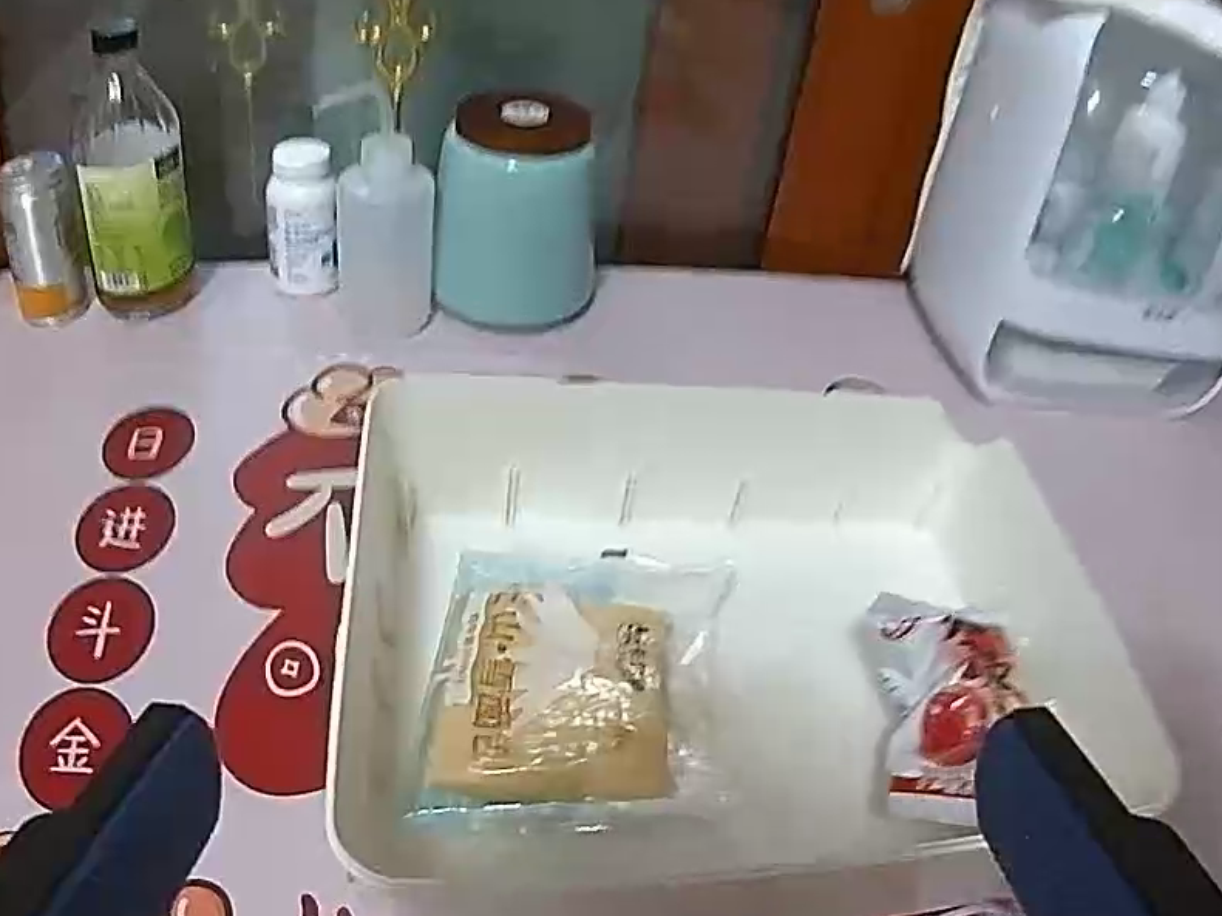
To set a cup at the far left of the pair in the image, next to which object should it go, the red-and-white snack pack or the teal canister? the teal canister
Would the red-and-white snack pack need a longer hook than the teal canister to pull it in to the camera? no
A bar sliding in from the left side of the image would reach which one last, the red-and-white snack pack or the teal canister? the red-and-white snack pack
